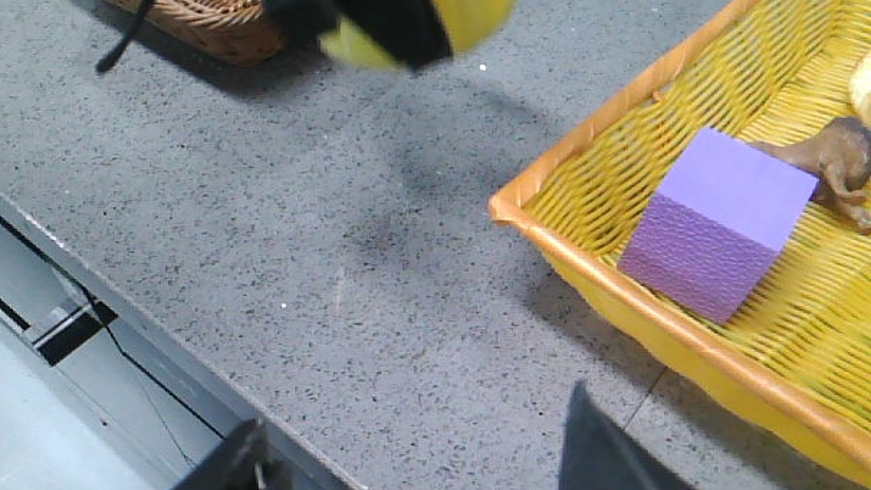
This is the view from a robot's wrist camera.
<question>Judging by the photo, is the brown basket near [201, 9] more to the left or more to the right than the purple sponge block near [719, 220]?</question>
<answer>Left</answer>
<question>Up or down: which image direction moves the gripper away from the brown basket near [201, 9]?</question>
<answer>Down</answer>
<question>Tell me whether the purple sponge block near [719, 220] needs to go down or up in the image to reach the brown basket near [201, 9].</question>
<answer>Up</answer>
